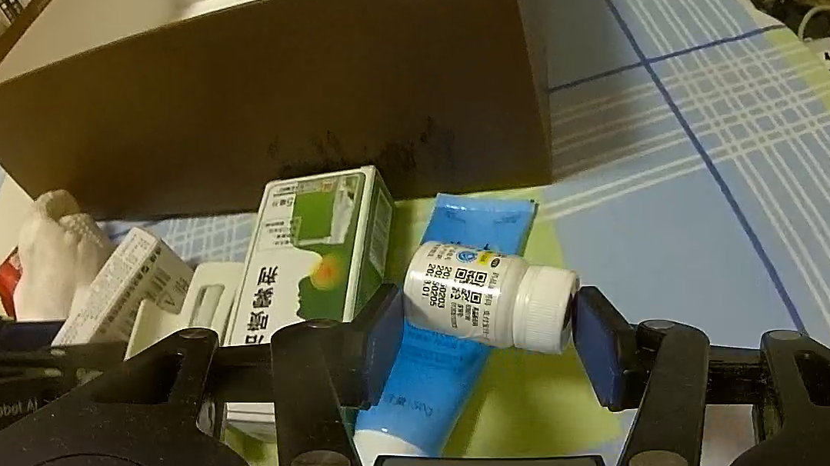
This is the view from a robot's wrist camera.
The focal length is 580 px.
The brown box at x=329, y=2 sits 7 in from the camera.
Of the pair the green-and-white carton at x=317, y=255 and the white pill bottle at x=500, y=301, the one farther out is the green-and-white carton.
